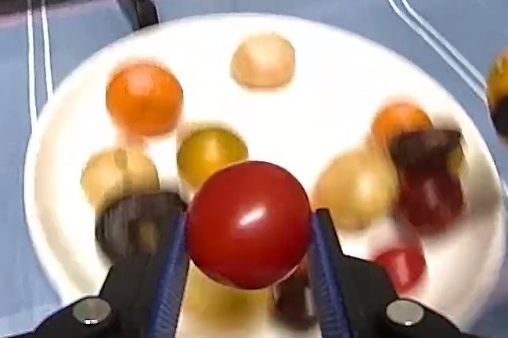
**Question:** In terms of the image's left and right, which way does the red tomato at pixel (248, 224) go to reach the crowded white plate at pixel (59, 150)?
**Answer:** Left

**Question:** Looking at the gripper camera image, is the red tomato at pixel (248, 224) narrower than 2 centimetres?
**Answer:** No

**Question:** Which way does the crowded white plate at pixel (59, 150) need to move relative to the camera to reach the red tomato at pixel (248, 224), farther or closer?
**Answer:** Closer

